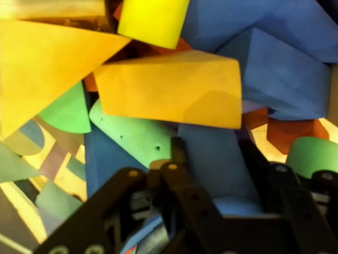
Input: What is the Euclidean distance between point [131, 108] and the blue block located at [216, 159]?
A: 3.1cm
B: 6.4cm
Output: B
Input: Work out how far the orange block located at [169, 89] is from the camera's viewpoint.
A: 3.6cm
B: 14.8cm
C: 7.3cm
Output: B
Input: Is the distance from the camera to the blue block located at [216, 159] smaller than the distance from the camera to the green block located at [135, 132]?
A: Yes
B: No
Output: A
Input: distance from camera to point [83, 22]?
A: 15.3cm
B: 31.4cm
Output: A
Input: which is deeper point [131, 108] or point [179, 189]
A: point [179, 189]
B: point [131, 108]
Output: B
